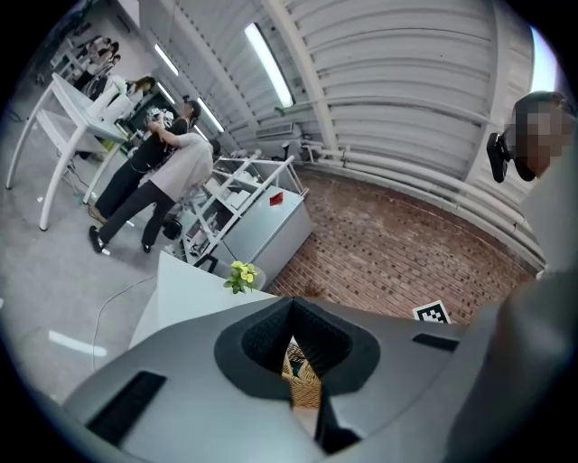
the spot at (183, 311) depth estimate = 0.25 m.
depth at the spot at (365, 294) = 1.18 m.
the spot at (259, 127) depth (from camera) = 2.81 m.
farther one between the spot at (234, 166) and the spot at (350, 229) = The spot at (234, 166).
